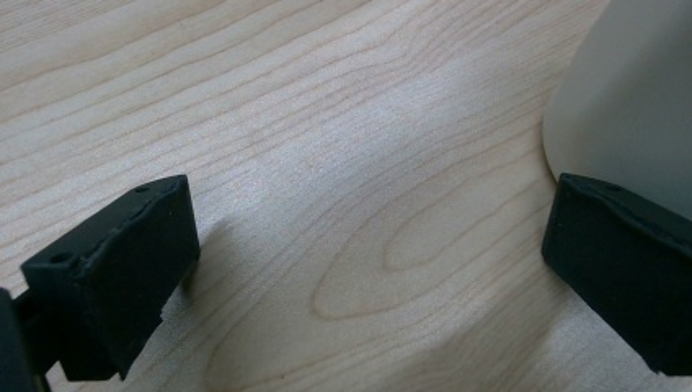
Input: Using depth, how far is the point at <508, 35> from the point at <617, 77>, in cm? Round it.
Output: 6 centimetres or so.
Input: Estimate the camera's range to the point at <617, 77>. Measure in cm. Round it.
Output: I'd say 7 centimetres.
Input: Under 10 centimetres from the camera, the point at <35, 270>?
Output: Yes
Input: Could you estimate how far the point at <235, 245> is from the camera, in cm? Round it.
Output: That's 10 centimetres.
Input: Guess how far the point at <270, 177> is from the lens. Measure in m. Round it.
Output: About 0.11 metres.
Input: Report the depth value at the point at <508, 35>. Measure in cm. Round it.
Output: Close to 13 centimetres.
